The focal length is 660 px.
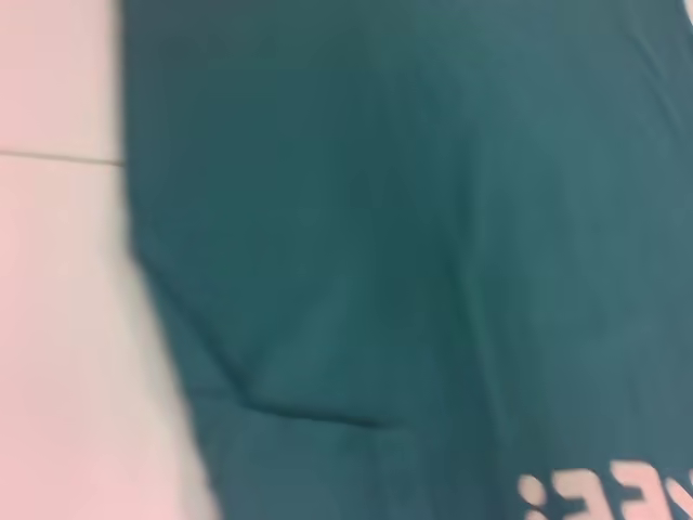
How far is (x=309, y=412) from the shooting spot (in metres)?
0.293

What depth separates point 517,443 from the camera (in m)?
0.332

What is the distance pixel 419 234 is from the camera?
0.372m

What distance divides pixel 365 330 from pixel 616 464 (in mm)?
153

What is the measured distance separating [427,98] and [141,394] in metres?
0.266

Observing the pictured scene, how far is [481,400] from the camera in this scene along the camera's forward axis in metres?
0.335

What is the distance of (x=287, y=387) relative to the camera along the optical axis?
295 mm

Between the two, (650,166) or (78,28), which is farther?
(650,166)

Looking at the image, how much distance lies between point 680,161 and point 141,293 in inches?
16.75

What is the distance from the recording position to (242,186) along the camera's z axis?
0.340m

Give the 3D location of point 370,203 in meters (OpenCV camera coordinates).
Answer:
(0.018, -0.034, 0.369)

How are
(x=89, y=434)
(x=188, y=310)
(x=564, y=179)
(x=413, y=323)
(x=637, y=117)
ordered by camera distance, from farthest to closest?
1. (x=637, y=117)
2. (x=564, y=179)
3. (x=413, y=323)
4. (x=188, y=310)
5. (x=89, y=434)

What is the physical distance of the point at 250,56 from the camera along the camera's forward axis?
0.389 metres

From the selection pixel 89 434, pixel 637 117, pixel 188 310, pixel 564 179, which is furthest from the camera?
pixel 637 117

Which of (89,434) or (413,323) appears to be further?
(413,323)

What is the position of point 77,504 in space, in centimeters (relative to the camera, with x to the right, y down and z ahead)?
(-9.6, 8.8, 24.5)

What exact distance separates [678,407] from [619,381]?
1.67 inches

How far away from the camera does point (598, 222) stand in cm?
44.1

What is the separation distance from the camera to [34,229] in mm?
289

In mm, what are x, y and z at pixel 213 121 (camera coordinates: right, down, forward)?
(-67, -76, 355)

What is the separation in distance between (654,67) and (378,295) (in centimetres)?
38.2

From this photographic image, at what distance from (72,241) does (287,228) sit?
102 mm

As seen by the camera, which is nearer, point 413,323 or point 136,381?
point 136,381
